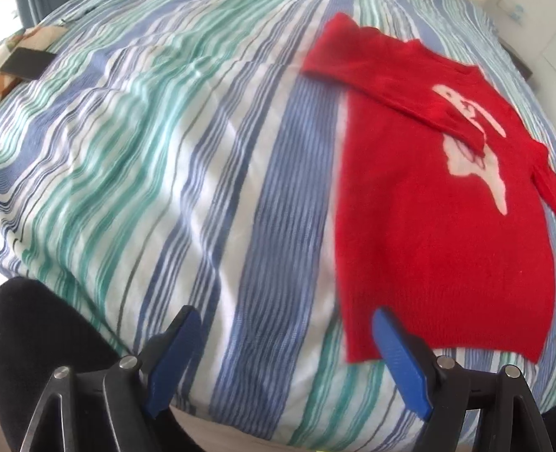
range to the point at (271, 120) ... 21.6 cm
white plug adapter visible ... no
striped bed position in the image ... (163, 172)
